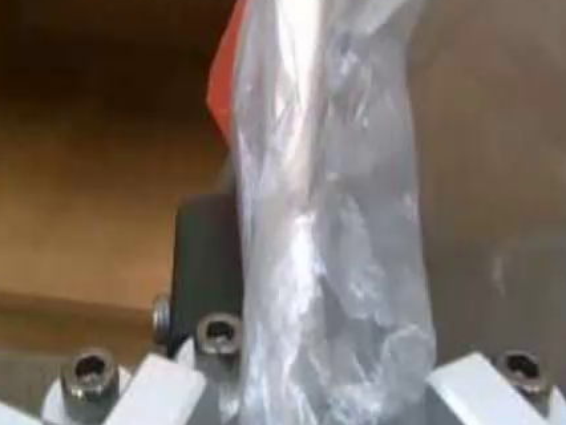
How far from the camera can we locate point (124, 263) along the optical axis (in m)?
0.511

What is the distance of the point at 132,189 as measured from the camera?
0.557 meters

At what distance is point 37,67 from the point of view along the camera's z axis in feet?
2.075

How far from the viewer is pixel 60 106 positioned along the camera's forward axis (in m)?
0.602

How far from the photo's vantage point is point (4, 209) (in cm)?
51.9

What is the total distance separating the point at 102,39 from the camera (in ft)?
2.223

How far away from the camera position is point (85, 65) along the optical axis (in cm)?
64.8

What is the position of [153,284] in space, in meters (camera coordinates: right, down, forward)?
(-0.101, 0.043, 0.505)

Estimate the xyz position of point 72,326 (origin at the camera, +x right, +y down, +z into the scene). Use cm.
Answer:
(-16.6, 6.8, 50.3)

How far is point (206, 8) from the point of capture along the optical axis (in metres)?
0.679

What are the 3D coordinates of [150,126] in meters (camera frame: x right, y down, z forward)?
(-0.125, -0.061, 0.608)

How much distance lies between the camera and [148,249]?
52.2cm
